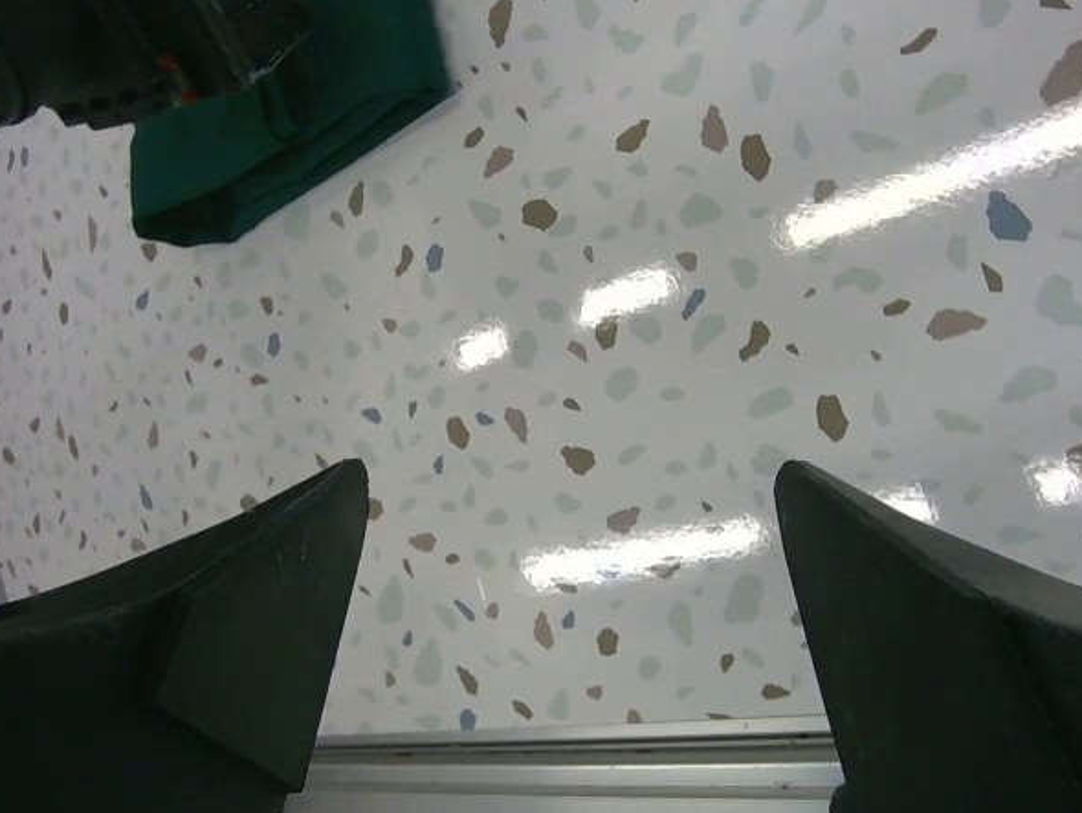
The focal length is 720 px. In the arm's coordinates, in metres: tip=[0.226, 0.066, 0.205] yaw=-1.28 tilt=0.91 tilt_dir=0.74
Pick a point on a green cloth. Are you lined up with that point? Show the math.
Green cloth: at (219, 164)
Going straight down, the gripper lands at: (787, 400)
Error right in the picture ≈ -0.323 m
Error up in the picture ≈ 0.128 m
Picture right, in the arm's axes = (cos(yaw), sin(yaw)) = (cos(-1.28), sin(-1.28)) = (0.287, -0.958)
Picture up, in the arm's axes = (-sin(yaw), cos(yaw)) = (0.958, 0.287)
Move = error right × picture right + error up × picture up = -0.323 × (0.287, -0.958) + 0.128 × (0.958, 0.287) = (0.030, 0.346) m
New position = tip + move = (0.226, 0.066) + (0.030, 0.346) = (0.256, 0.412) m
Length of the move = √(0.030² + 0.346²) = 0.347 m
Lined up (within 0.02 m)? 0.347 ≥ 0.02, so no
